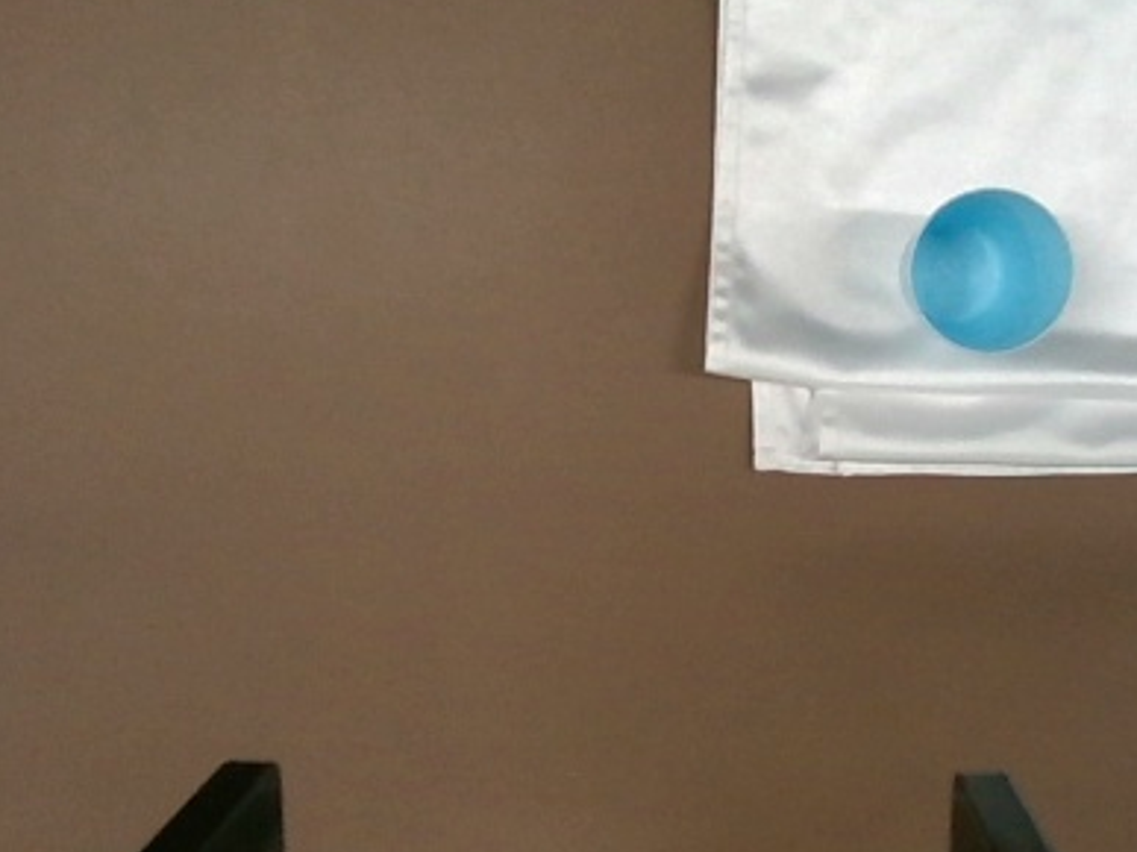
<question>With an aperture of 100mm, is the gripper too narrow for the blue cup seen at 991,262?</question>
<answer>No.</answer>
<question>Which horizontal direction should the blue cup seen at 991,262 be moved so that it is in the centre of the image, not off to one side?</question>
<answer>Left.</answer>
